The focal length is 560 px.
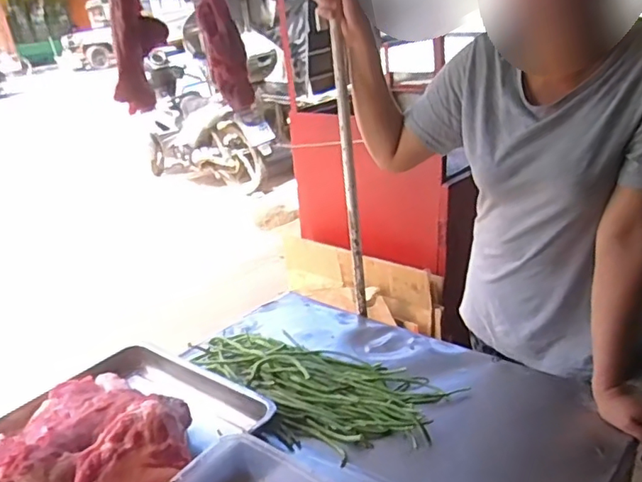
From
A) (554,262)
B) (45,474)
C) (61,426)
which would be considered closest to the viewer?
(45,474)

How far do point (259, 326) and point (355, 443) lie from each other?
40.5 centimetres

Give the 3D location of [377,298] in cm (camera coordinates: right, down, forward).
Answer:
(18.1, 18.5, 176.8)

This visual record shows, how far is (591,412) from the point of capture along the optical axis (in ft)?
2.647

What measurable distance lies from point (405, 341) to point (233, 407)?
34.8 cm

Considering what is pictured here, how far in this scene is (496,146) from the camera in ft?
2.899

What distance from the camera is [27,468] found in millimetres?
703

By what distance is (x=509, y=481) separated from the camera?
71.2 centimetres

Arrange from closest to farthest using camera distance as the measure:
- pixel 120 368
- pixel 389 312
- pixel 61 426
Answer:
pixel 61 426 < pixel 120 368 < pixel 389 312

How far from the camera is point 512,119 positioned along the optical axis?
2.798 feet

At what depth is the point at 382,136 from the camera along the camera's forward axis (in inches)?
40.43

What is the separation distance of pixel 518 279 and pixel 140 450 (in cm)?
66.1

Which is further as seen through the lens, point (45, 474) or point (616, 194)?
point (616, 194)

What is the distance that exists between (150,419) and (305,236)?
4.595ft

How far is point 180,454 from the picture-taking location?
75.0 cm

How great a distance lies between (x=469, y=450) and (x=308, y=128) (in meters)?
1.353

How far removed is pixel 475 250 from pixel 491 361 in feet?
0.780

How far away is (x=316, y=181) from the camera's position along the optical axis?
2.001 meters

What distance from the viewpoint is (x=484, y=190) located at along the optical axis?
3.046 feet

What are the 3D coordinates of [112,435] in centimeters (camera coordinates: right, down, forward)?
(-28.0, 26.2, 74.5)

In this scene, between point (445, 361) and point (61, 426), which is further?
point (445, 361)

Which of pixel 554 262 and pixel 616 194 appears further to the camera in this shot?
pixel 554 262

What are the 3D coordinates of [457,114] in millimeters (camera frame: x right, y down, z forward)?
(230, -210, 953)
